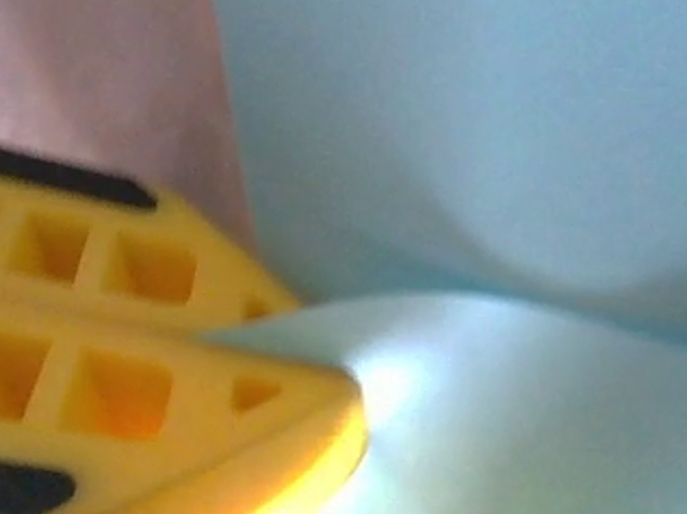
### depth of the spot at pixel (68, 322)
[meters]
Somewhere near 0.094 m.

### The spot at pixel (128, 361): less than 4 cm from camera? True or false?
false

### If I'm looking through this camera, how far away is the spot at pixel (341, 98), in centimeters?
Around 9.7 cm.

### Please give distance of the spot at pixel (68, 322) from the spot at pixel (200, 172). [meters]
I get 0.038 m.

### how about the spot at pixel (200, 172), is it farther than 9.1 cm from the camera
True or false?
true

